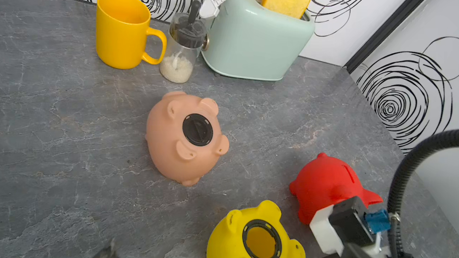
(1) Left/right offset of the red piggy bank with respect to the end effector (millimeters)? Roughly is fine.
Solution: right 152 millimeters
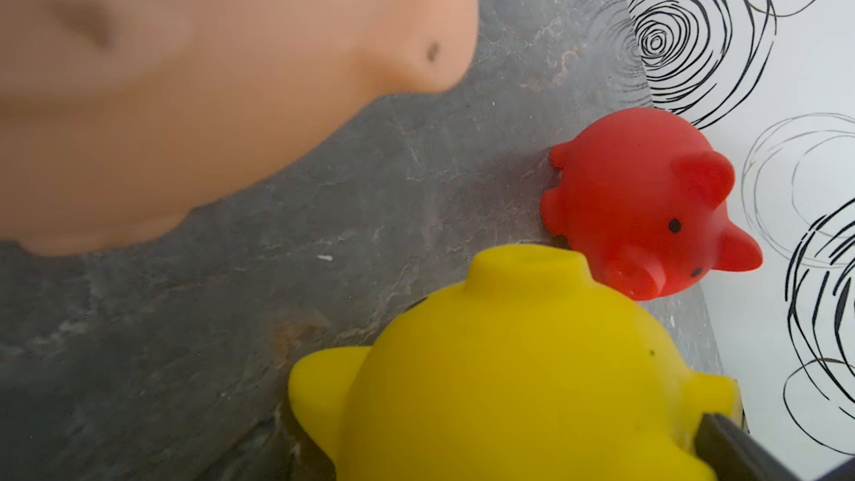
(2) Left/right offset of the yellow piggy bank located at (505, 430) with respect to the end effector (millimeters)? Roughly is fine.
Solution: right 3 millimeters
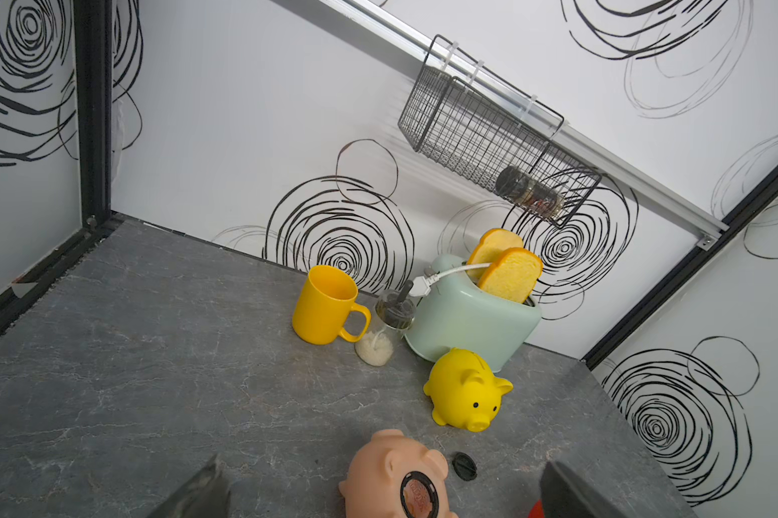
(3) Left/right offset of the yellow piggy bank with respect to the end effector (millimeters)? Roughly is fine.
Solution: right 118 millimeters
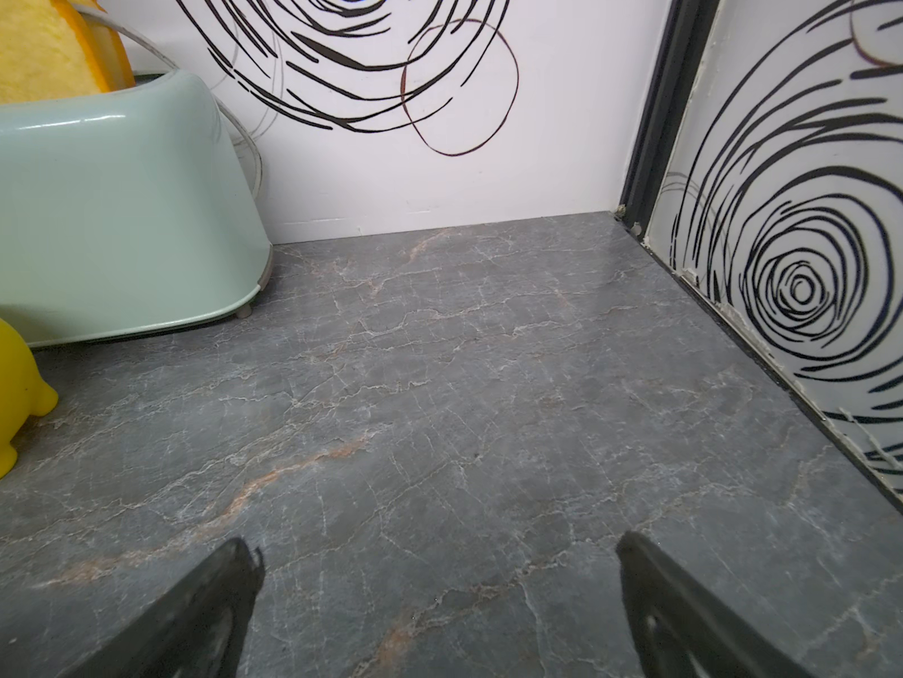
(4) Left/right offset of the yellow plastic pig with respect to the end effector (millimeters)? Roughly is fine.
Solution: left 267 millimeters
